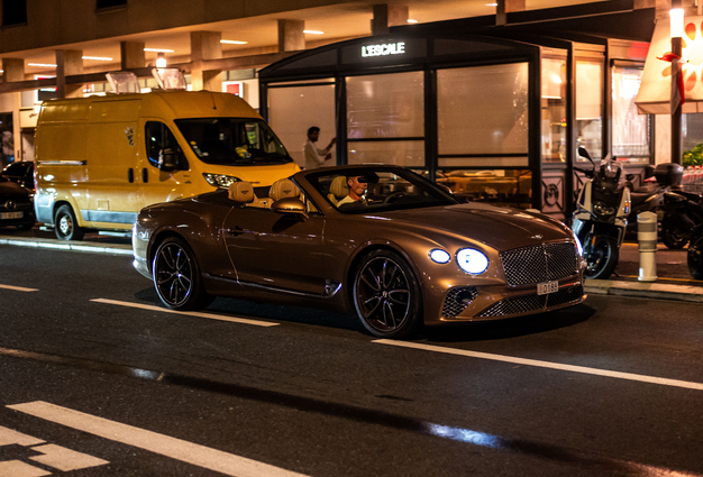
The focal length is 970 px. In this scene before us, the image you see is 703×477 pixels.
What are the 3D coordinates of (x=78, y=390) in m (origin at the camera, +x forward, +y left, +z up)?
(6.42, 1.80, -1.00)

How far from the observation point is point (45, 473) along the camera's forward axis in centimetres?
468

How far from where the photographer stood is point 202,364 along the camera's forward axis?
7.16 metres

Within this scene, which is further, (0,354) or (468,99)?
(468,99)

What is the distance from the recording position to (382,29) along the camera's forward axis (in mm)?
24252

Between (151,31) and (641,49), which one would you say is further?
(151,31)

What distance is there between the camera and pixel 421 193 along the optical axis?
354 inches

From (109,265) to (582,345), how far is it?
8348 mm

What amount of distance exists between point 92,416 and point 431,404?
2001 millimetres

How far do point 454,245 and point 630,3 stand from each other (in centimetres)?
1417

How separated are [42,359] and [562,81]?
12.0m

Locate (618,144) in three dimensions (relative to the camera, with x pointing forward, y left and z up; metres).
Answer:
(18.34, -5.02, 1.78)

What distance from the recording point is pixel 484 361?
6932 millimetres

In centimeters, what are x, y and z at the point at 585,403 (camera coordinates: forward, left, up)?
(573, -138, -97)

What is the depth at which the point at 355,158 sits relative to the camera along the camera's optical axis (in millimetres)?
19438

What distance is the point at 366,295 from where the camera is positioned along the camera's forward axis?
7.91 meters

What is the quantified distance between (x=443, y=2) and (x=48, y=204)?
11773mm

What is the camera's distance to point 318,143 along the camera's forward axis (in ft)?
65.4

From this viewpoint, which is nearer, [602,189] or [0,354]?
[0,354]

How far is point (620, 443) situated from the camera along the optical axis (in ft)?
16.2

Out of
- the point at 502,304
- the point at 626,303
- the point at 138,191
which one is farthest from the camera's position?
the point at 138,191

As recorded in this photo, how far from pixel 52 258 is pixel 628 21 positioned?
1222cm

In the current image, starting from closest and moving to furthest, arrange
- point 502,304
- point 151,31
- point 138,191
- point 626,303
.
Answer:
1. point 502,304
2. point 626,303
3. point 138,191
4. point 151,31
